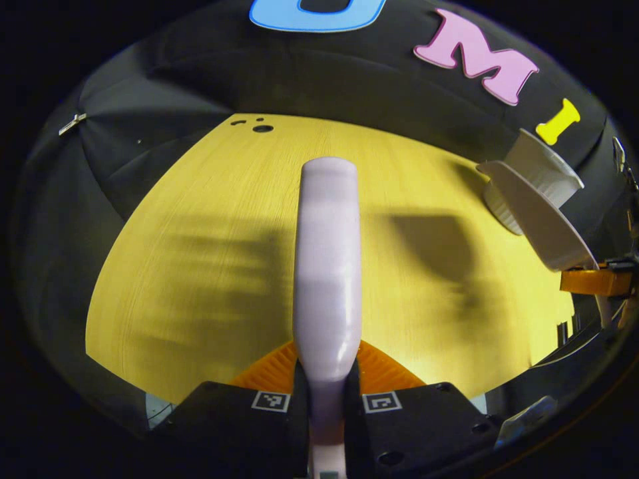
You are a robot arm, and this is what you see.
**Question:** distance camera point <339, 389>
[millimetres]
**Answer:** 89 millimetres

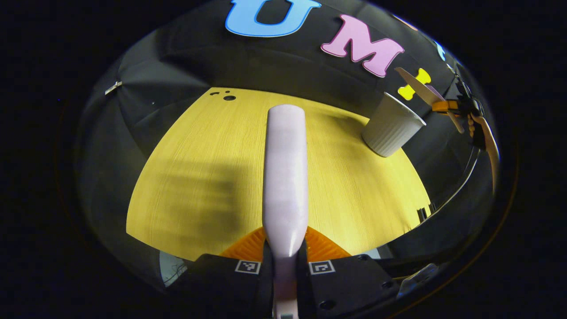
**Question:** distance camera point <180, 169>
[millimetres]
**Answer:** 266 millimetres

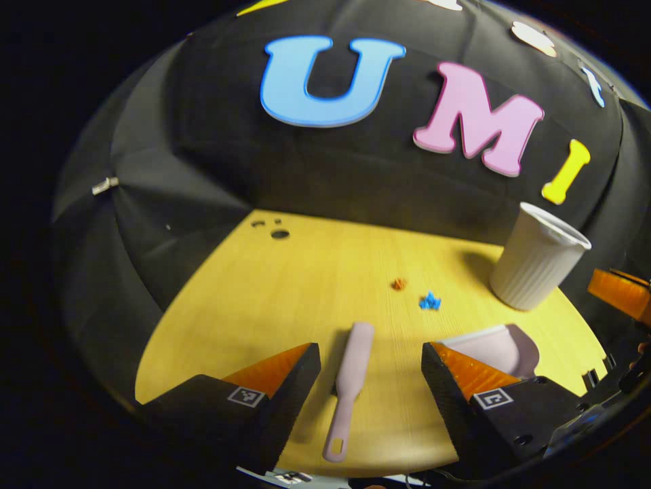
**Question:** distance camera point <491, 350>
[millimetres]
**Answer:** 257 millimetres

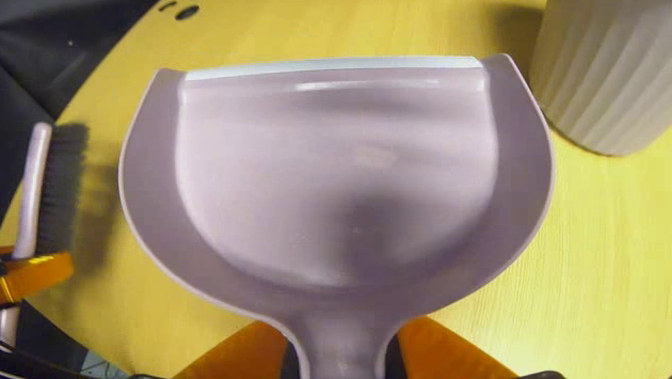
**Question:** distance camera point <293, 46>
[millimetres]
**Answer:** 337 millimetres

